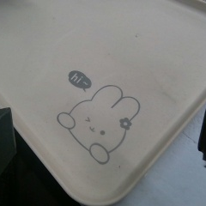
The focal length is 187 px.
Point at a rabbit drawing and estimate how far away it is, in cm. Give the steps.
Position in the image: (99, 123)
Edges: (78, 143), (126, 96)
Apparent size = sqrt((126 - 78)**2 + (143 - 96)**2) = 67 px
True size ~ 6.8 cm
Depth = focal length * true size / apparent size = 187 * 6.8 / 67 = 19.0 cm
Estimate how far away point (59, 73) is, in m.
0.22
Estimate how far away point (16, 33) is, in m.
0.27
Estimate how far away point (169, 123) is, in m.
0.17
